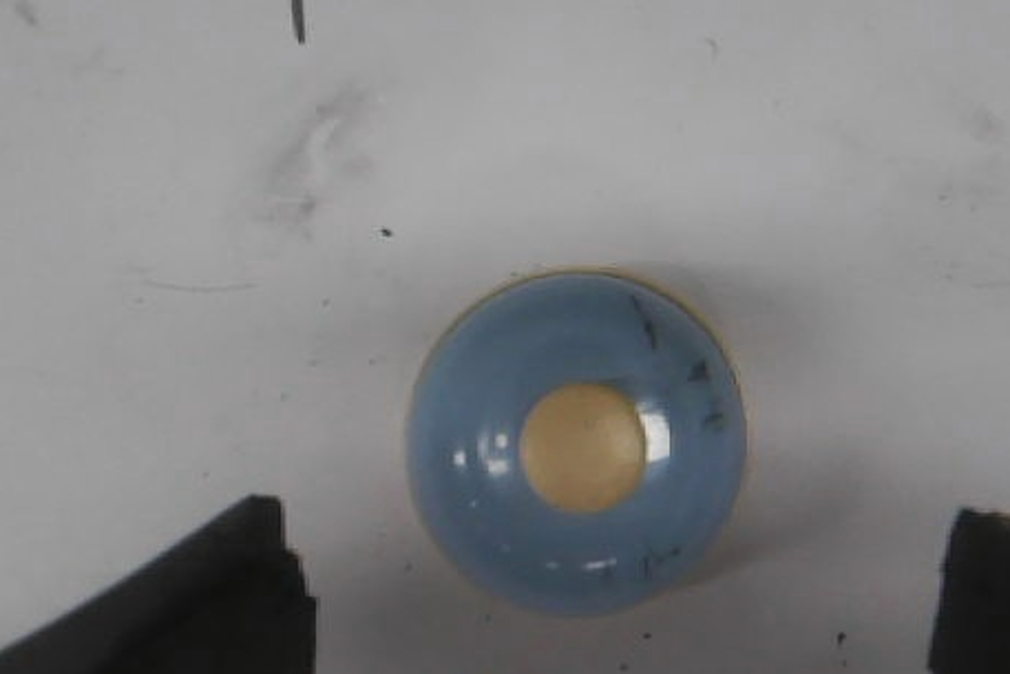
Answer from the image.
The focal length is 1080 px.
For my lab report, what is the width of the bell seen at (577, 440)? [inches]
Approximately 2.2in
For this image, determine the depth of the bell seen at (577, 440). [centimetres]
Approximately 16.6cm
